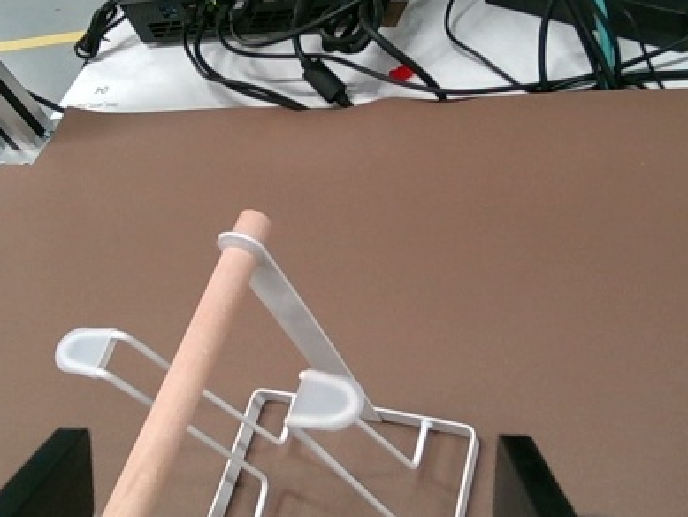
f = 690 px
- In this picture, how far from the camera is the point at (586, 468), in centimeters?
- Around 34.0 centimeters.
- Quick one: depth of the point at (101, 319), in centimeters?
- Around 48.7 centimeters.
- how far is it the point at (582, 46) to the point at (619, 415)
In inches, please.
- Around 11.6 inches.
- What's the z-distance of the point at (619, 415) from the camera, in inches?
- Around 13.8 inches.
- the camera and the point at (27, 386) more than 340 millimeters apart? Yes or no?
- Yes.
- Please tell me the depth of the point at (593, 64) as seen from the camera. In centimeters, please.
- Around 47.3 centimeters.
